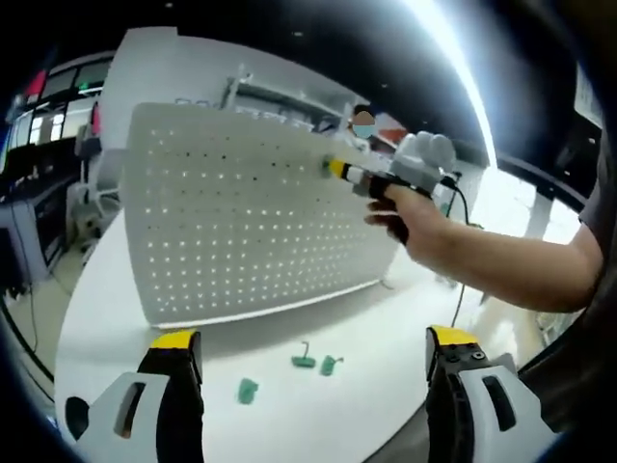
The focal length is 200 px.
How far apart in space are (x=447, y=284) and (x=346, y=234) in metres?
0.68

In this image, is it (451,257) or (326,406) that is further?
(326,406)

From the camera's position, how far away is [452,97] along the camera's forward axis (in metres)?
2.03

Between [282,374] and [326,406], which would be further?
[282,374]

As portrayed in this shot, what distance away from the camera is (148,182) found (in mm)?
196

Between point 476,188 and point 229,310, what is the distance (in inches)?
215.53

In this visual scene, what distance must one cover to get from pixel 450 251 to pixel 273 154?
0.869 ft

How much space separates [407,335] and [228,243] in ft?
1.54

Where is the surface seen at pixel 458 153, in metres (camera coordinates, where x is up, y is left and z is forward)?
(2.095, -3.749, 3.925)

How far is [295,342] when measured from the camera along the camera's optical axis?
14.44 inches

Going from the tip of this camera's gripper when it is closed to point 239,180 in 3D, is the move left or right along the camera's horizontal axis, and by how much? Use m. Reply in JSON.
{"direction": "left", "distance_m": 0.100}

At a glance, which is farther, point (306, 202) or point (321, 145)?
point (306, 202)

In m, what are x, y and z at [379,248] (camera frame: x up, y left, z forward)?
(-0.036, -0.201, 0.583)

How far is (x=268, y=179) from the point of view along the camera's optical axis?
30.0 centimetres

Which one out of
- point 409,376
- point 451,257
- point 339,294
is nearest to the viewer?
point 451,257

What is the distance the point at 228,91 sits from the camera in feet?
6.57

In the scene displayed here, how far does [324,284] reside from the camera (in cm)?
50.1

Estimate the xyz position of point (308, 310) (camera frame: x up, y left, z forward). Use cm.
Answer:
(-17.9, 0.6, 47.3)

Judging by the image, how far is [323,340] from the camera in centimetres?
39.1

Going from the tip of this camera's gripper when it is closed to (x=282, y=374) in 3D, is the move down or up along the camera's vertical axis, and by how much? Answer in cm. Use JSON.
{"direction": "down", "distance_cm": 18.6}

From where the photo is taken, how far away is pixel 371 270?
617 mm

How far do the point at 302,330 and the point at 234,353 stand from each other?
15.5cm

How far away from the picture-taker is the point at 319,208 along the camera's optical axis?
38.4cm

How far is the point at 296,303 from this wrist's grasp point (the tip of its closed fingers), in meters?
0.37

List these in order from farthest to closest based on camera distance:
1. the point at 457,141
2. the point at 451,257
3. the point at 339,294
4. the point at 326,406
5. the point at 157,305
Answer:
1. the point at 457,141
2. the point at 339,294
3. the point at 157,305
4. the point at 326,406
5. the point at 451,257

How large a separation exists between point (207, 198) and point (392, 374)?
1.505 feet

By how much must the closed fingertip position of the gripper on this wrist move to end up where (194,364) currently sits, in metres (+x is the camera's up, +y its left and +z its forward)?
(-0.011, 0.054, -0.052)
